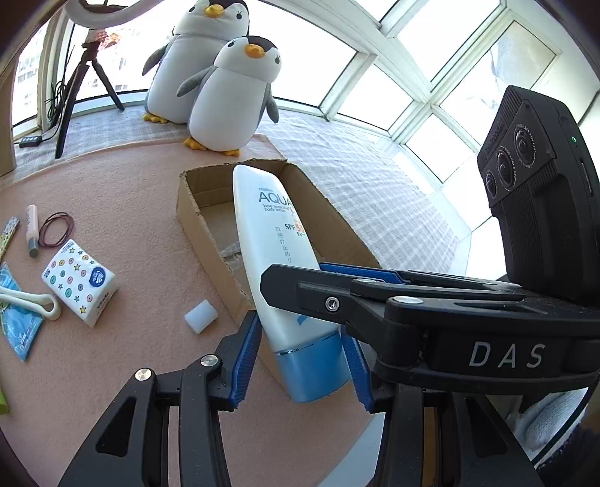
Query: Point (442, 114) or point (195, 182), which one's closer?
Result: point (195, 182)
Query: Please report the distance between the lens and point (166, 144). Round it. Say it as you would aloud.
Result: thirty-one centimetres
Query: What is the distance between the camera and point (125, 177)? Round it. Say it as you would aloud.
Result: twenty-four centimetres
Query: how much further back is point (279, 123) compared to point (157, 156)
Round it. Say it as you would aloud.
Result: twenty-seven centimetres
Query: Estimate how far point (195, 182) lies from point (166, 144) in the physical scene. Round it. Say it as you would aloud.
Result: seventeen centimetres
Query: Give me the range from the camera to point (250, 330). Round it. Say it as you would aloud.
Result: ten centimetres
